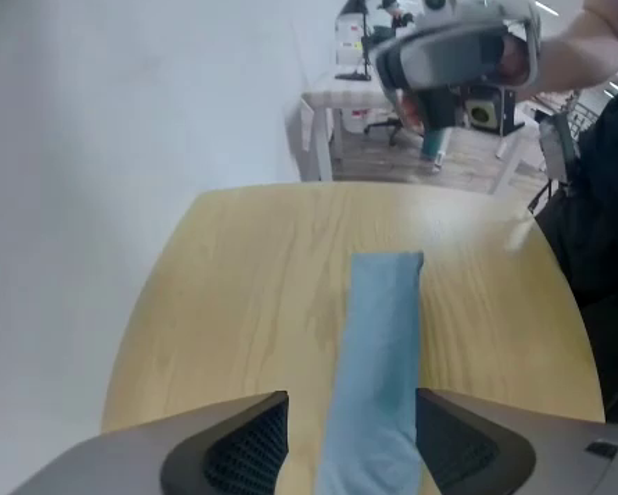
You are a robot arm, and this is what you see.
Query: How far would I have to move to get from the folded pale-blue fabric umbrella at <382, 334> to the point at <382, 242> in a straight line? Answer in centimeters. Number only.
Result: 12.3
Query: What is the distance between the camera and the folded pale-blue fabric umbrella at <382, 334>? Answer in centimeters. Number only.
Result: 18.1
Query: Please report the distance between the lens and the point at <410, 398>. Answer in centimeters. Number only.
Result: 13.6
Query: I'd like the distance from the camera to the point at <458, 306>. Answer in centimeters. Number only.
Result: 18.2
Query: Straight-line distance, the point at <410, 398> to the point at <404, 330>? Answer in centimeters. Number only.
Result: 6.5
